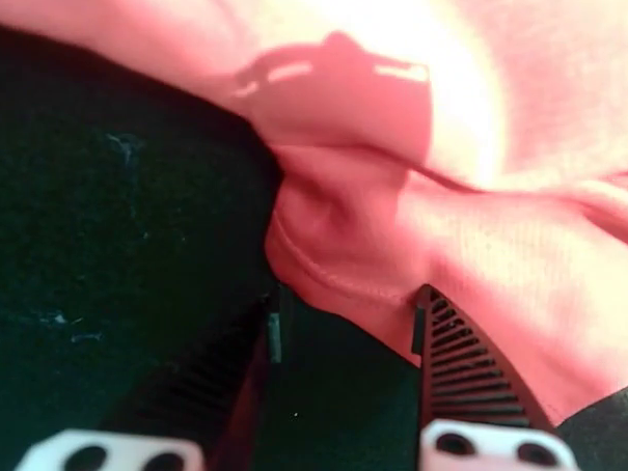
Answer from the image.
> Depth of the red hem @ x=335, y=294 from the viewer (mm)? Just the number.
132
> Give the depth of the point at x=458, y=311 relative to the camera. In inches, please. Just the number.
4.5
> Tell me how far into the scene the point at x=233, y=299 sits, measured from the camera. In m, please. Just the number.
0.147
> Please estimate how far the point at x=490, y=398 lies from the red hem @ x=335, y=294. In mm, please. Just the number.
52
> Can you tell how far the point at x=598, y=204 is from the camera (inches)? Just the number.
4.7
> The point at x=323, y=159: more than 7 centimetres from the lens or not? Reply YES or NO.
YES
